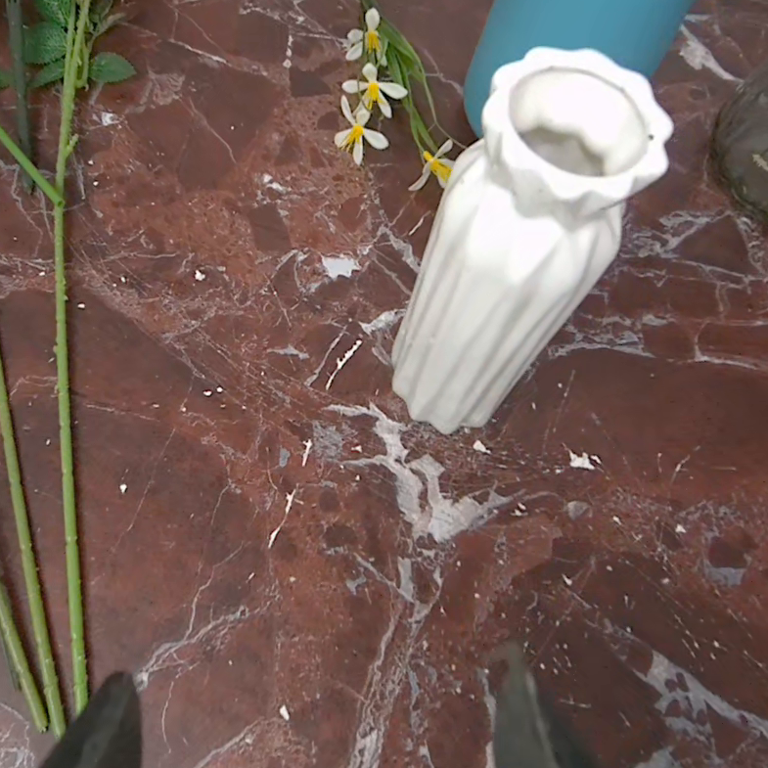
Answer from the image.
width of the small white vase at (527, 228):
5.5 centimetres
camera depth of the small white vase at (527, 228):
19.5 centimetres
